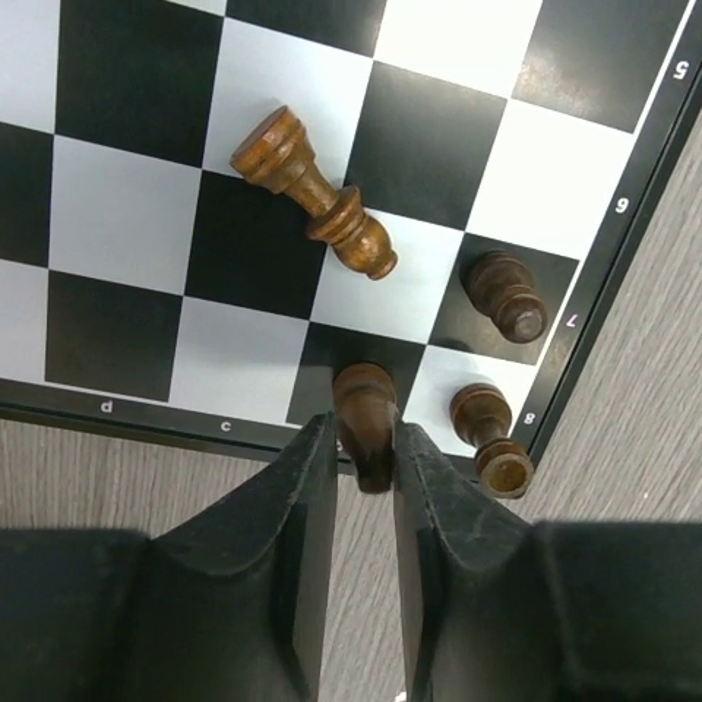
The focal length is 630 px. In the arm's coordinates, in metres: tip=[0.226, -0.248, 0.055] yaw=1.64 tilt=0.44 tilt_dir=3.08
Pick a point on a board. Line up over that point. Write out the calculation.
Board: pixel (25, 259)
Going straight down, the gripper lands at: (359, 430)
Offset right in the picture ≈ -0.078 m
Offset up in the picture ≈ 0.036 m
Picture right, in the arm's axes = (cos(yaw), sin(yaw)) = (cos(1.64), sin(1.64)) = (-0.069, 0.998)
Picture up, in the arm's axes = (-sin(yaw), cos(yaw)) = (-0.998, -0.069)
Move = offset right × picture right + offset up × picture up = -0.078 × (-0.069, 0.998) + 0.036 × (-0.998, -0.069) = (-0.031, -0.080) m
Goal = tip + move = (0.226, -0.248) + (-0.031, -0.080) = (0.195, -0.328) m
Distance to move = √((-0.031)² + (-0.080)²) = 0.086 m
Lined up to begin with (within 0.02 m)? 0.086 ≥ 0.02, so no
